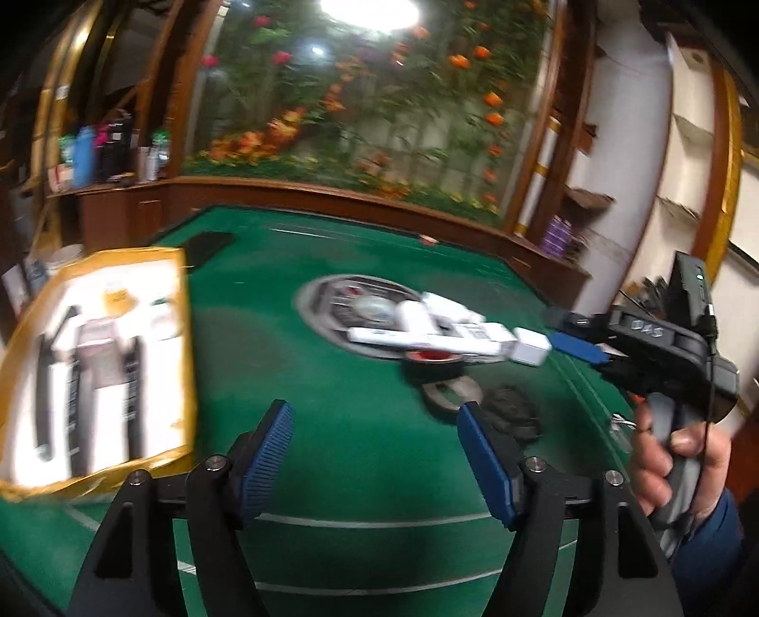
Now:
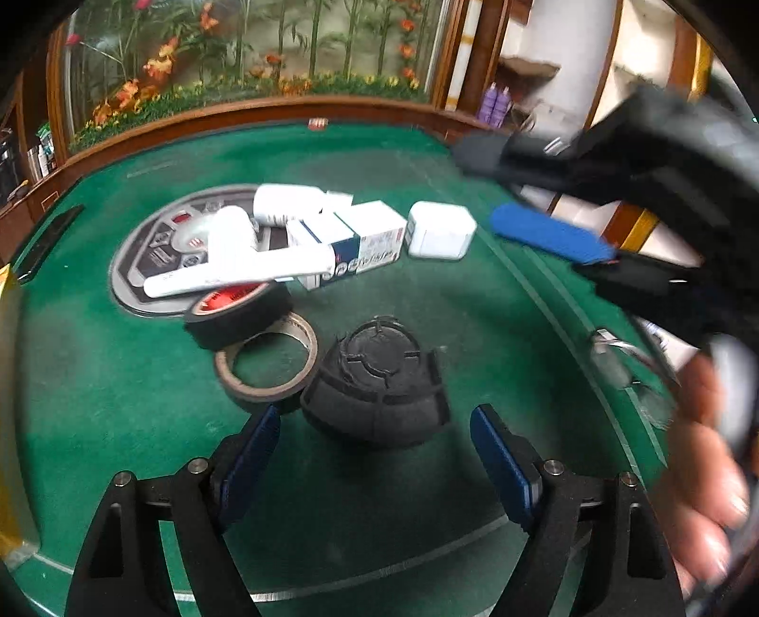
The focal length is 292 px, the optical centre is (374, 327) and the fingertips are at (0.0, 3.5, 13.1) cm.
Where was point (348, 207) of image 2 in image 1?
[485, 322]
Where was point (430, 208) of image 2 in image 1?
[528, 332]
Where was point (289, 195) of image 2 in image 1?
[447, 304]
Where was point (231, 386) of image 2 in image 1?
[440, 404]
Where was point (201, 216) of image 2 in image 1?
[371, 295]
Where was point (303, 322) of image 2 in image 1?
[472, 382]
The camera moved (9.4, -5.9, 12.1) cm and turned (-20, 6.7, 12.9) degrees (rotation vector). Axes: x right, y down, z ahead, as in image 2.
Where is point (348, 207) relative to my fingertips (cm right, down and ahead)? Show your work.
Match in image 1: (485, 322)
Lens distortion: too large to triangulate
Depth by eye ≈ 20.1 cm
Right of the camera ≈ -1.9 cm
Down from the camera ≈ -8.8 cm
Offset = (right, down, depth) − fingertips = (-1.9, -8.8, 20.1) − (0.0, 3.5, 13.1) = (-1.9, -12.3, 7.0) cm
Would closing now pinch that exact spot? no
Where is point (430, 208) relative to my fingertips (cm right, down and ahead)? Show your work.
Match in image 1: (528, 332)
Lens distortion: too large to triangulate
Depth by eye ≈ 21.0 cm
Right of the camera ≈ 4.3 cm
Down from the camera ≈ -9.3 cm
Offset = (right, down, depth) − fingertips = (4.3, -9.3, 21.0) − (0.0, 3.5, 13.1) = (4.3, -12.8, 7.9) cm
Would closing now pinch that exact spot? no
